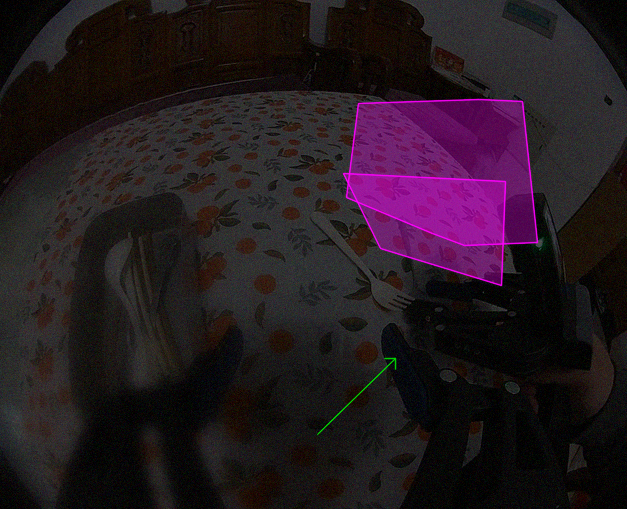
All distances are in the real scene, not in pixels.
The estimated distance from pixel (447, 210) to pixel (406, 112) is 72 cm.
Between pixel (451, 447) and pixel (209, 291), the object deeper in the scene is pixel (209, 291).
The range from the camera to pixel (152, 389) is 7 cm.
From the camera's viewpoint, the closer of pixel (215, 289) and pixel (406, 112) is pixel (215, 289).
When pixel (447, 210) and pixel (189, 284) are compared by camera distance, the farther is pixel (447, 210).
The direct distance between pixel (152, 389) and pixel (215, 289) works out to 15 cm.
